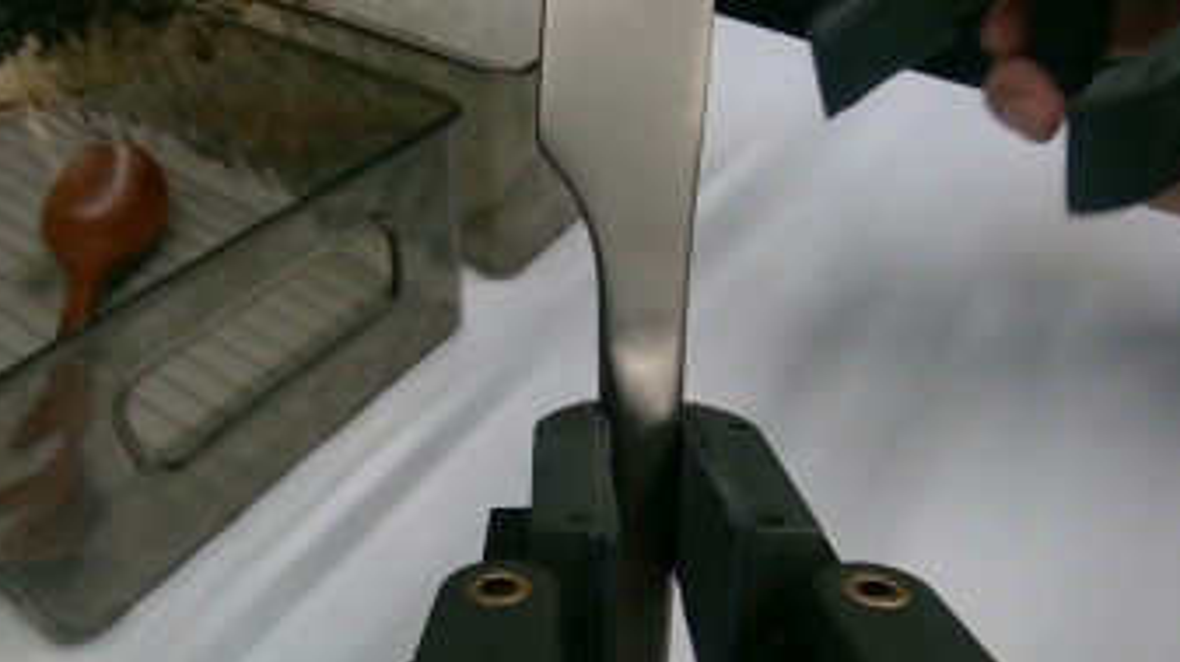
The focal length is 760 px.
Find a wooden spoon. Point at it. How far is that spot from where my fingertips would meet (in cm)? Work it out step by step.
Where the fingertips would meet: pixel (638, 471), depth ≈ 11.4 cm
Wooden spoon: pixel (106, 204), depth ≈ 26.1 cm
Forward = object depth - fingertip depth = 26.1 - 11.4 = 14.7 cm
Right of the fingertips ≈ -17.1 cm
Down from the fingertips ≈ -8.2 cm
Straight-line distance = sqrt(forward^2 + right^2 + down^2) = sqrt(14.7^2 + (-17.1)^2 + (-8.2)^2) = 24.0 cm
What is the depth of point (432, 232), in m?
0.219
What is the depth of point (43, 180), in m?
0.301
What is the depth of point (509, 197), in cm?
26.0
